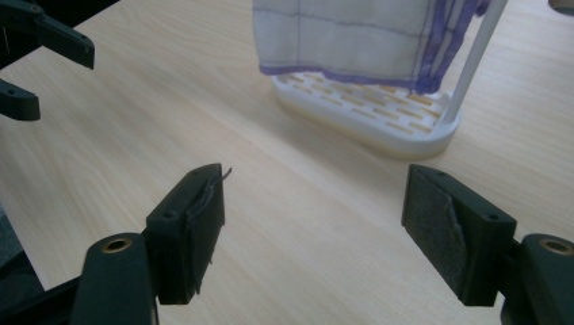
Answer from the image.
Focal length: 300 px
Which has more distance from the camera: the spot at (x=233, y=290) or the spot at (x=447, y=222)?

It's the spot at (x=233, y=290).

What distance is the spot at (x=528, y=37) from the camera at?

It's about 11.1 in away.

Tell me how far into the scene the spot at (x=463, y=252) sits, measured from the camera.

About 2.8 in.

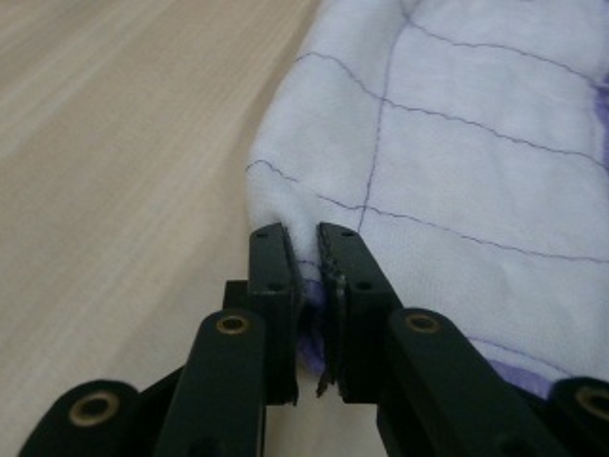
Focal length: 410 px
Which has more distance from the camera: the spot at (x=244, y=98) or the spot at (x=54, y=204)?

It's the spot at (x=244, y=98).

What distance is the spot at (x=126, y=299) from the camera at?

It's about 4.2 in away.

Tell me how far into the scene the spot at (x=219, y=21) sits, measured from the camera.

About 6.4 in.

